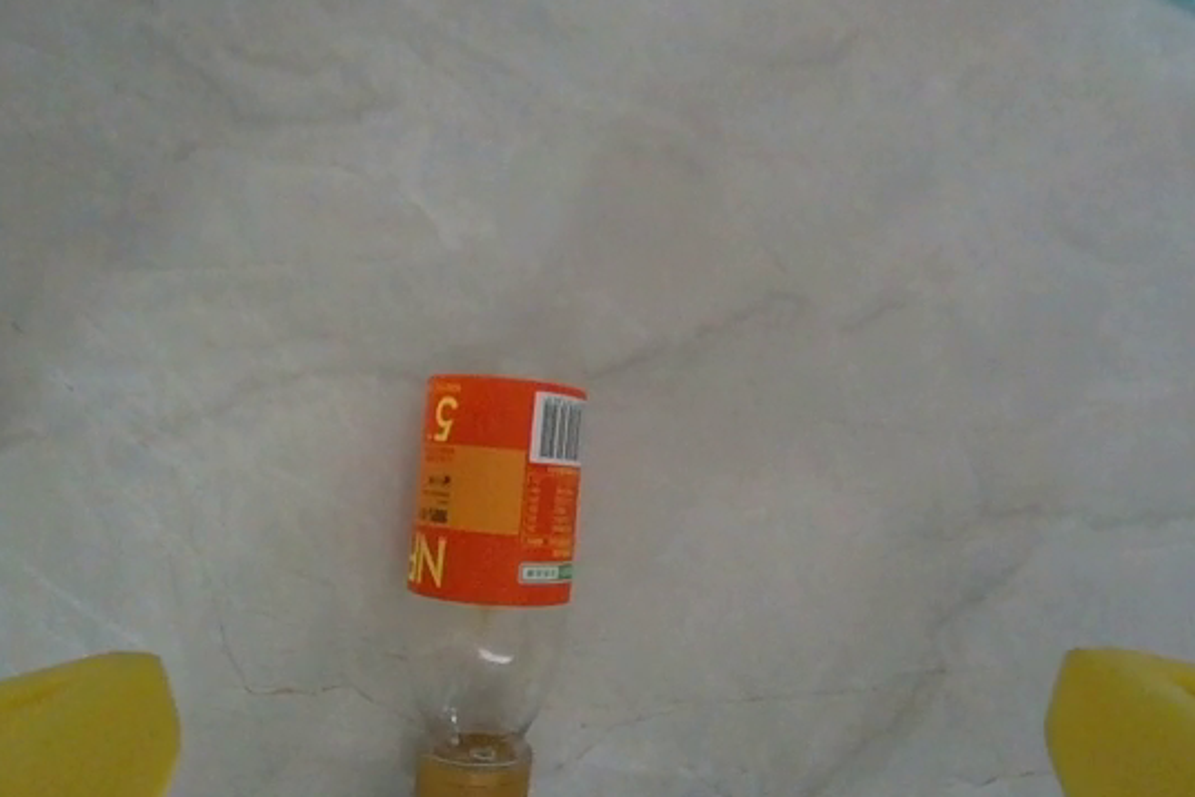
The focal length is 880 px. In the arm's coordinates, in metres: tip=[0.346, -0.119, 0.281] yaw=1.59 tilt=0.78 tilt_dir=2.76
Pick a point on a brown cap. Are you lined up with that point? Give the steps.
Brown cap: pixel (472, 780)
Spot straight below the gripper: (364, 622)
Error right in the picture ~ 0.033 m
Error up in the picture ~ -0.051 m
Picture right, in the arm's axes = (cos(yaw), sin(yaw)) = (cos(1.59), sin(1.59)) = (-0.019, 1.000)
Picture up, in the arm's axes = (-sin(yaw), cos(yaw)) = (-1.000, -0.019)
Move = error right * picture right + error up * picture up = 0.033 * (-0.019, 1.000) + (-0.051) * (-1.000, -0.019) = (0.050, 0.034) m
Target = tip + move = (0.346, -0.119) + (0.050, 0.034) = (0.396, -0.085) m
Distance to move = sqrt(0.050**2 + 0.034**2) = 0.060 m
Lined up (within 0.02 m)? 0.060 >= 0.02, so no
